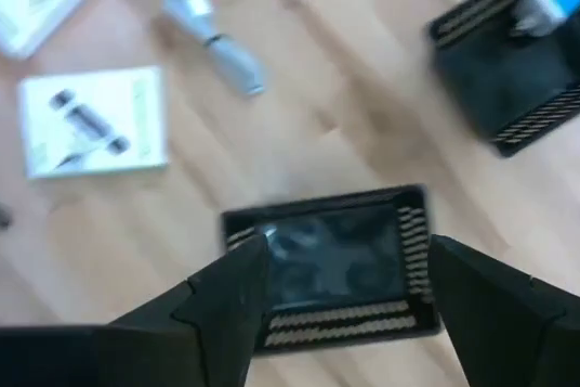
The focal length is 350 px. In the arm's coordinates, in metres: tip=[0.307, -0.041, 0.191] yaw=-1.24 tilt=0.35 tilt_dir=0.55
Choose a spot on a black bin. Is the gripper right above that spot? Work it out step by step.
Black bin: at (340, 270)
Spot straight below the gripper: (352, 210)
Gap right in the picture ≈ -0.009 m
Gap up in the picture ≈ -0.052 m
Picture right, in the arm's axes = (cos(yaw), sin(yaw)) = (cos(-1.24), sin(-1.24)) = (0.325, -0.946)
Picture up, in the arm's axes = (-sin(yaw), cos(yaw)) = (0.946, 0.325)
Move = gap right × picture right + gap up × picture up = -0.009 × (0.325, -0.946) + (-0.052) × (0.946, 0.325) = (-0.052, -0.008) m
Goal = tip + move = (0.307, -0.041) + (-0.052, -0.008) = (0.255, -0.049) m
Distance to move = √((-0.052)² + (-0.008)²) = 0.053 m
Lined up (within 0.02 m)? 0.053 ≥ 0.02, so no
